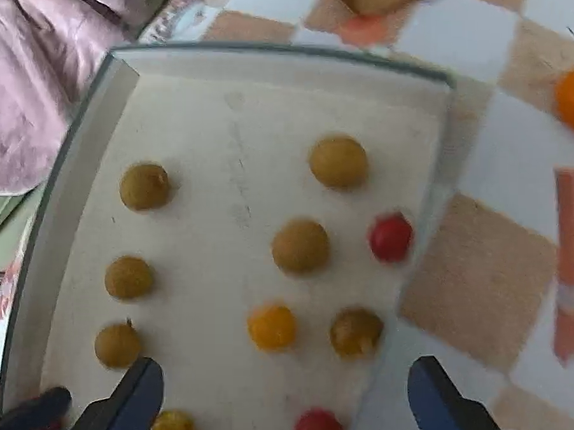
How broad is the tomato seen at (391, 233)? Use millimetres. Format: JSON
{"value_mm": 19}

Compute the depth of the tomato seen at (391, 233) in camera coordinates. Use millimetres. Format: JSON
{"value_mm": 161}

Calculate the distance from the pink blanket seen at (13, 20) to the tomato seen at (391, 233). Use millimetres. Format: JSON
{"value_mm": 543}

